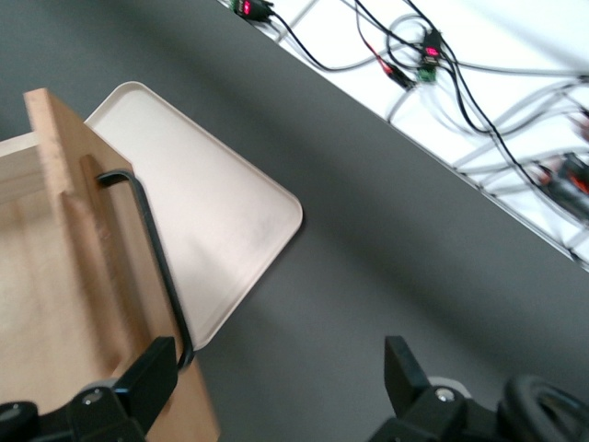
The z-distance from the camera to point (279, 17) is 602 millimetres.
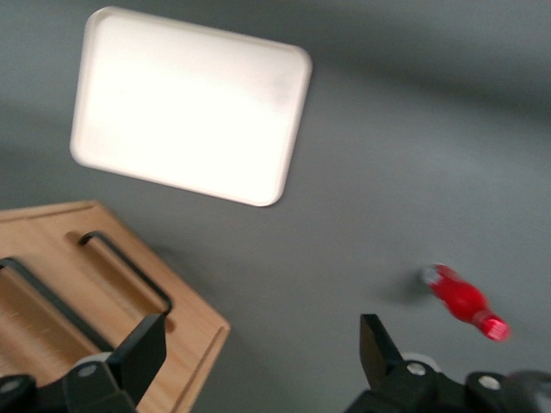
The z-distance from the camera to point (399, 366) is 98 millimetres.
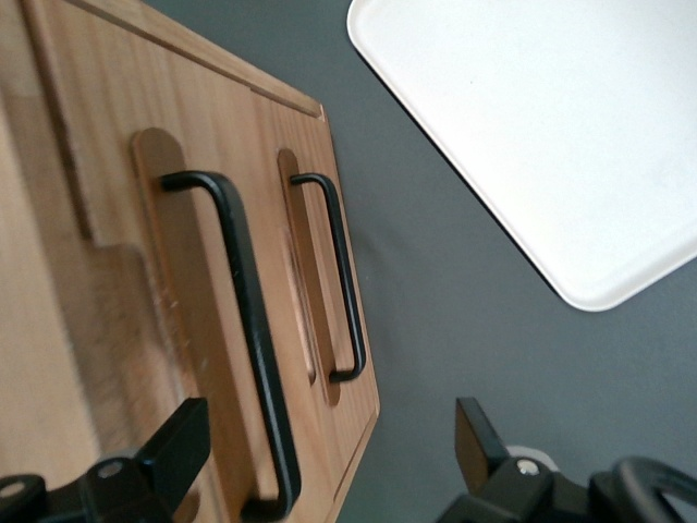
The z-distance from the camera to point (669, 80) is 348 millimetres.
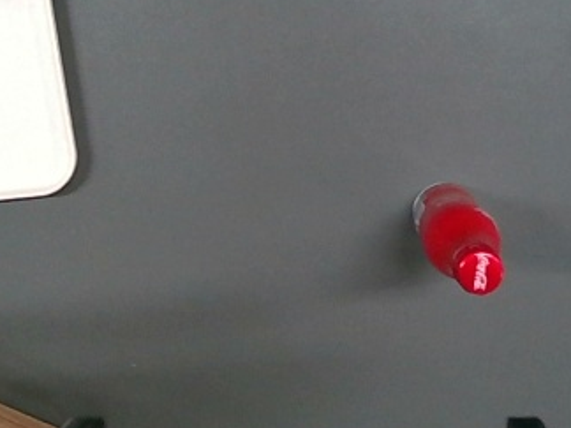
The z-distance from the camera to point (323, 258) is 586 millimetres.
